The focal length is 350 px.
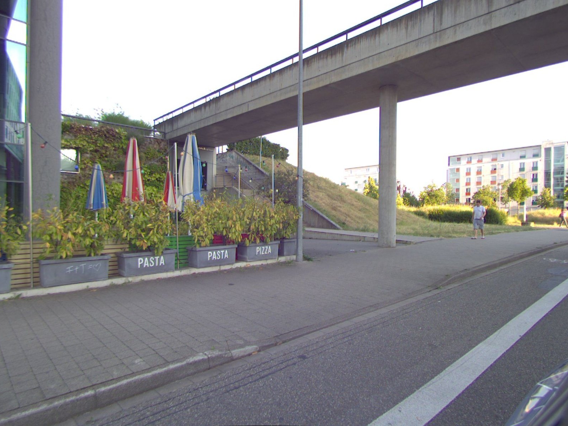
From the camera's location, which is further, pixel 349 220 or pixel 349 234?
pixel 349 220

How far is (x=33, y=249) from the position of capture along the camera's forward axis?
5593 mm

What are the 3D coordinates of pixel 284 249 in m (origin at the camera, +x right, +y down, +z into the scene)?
(0.02, 0.90, 9.14)

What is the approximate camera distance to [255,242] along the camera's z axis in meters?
8.63

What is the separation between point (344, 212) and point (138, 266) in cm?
1825

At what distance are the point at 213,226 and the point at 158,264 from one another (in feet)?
4.67

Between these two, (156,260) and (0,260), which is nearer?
(0,260)

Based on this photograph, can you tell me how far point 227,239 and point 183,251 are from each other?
1103mm

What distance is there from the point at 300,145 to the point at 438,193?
68687mm

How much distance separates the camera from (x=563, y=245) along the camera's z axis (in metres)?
14.9

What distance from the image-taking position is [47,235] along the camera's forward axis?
5.26 m

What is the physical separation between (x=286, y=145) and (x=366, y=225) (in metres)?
14.5

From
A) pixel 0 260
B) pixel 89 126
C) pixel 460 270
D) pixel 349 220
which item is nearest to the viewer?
pixel 0 260

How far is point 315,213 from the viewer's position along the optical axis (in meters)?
21.4

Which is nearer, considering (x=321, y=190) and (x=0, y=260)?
(x=0, y=260)

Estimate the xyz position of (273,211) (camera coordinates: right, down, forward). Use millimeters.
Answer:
(-250, -31, 8301)

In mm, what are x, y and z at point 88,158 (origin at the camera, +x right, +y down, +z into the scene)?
(-10328, -2772, 18081)

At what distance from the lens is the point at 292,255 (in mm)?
9177

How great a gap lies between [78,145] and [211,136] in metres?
7.08

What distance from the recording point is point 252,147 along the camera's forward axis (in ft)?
94.2

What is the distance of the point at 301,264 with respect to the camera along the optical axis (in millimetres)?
8446

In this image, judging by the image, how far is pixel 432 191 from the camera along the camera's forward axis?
72.8 metres

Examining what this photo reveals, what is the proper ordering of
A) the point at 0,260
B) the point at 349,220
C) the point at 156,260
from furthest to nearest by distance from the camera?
the point at 349,220
the point at 156,260
the point at 0,260
